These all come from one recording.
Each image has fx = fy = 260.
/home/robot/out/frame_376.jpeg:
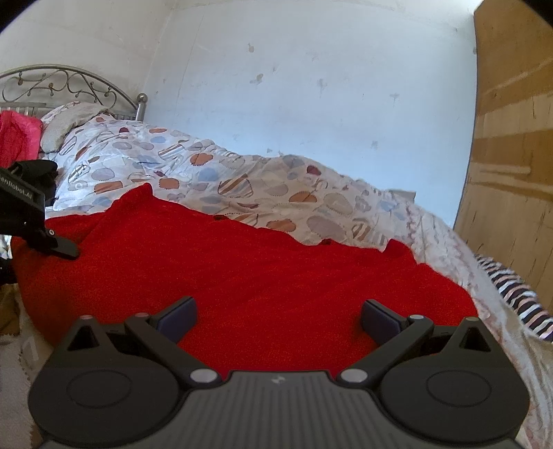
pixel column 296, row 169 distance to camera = 67.0 centimetres
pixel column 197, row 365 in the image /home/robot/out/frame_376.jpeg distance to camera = 6.1 centimetres
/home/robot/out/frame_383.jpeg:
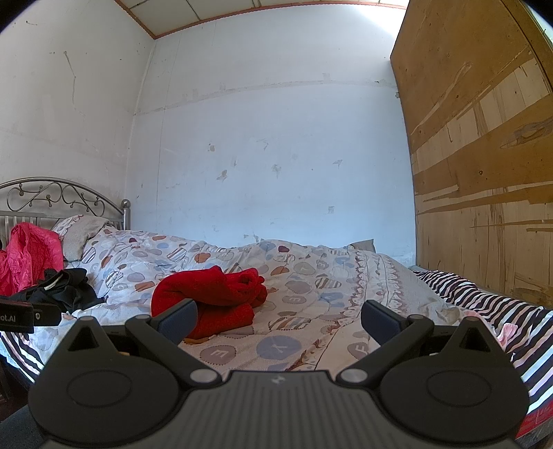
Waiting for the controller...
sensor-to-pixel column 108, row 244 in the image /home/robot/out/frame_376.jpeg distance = 18.5 centimetres
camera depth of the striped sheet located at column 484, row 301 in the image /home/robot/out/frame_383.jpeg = 46.6 centimetres
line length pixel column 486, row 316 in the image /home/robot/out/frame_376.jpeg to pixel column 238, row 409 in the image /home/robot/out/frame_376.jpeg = 31.9 centimetres
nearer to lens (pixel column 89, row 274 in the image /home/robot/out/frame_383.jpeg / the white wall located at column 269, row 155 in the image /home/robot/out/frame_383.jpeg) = pixel column 89, row 274 in the image /home/robot/out/frame_383.jpeg
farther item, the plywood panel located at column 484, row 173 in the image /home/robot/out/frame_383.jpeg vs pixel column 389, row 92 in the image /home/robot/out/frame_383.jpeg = pixel column 389, row 92 in the image /home/robot/out/frame_383.jpeg
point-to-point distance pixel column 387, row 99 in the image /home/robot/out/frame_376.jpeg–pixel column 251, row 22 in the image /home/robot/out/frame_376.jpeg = 107.0 centimetres
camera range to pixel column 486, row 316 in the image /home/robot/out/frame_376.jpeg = 22.3 centimetres
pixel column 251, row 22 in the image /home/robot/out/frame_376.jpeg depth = 128.1 centimetres
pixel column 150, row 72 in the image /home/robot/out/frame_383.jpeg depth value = 200.1 centimetres
